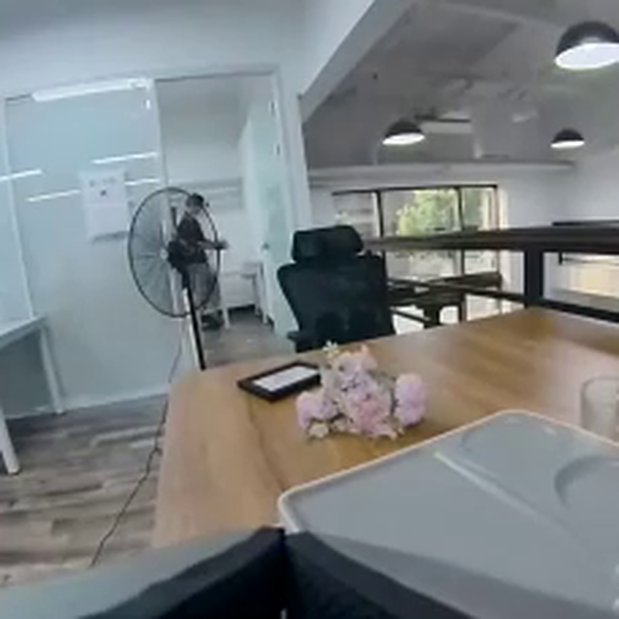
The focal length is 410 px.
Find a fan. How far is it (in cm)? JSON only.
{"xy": [169, 259], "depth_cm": 258.0}
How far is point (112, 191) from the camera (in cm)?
288.2
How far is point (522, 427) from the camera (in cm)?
33.8
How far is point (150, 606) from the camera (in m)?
0.065
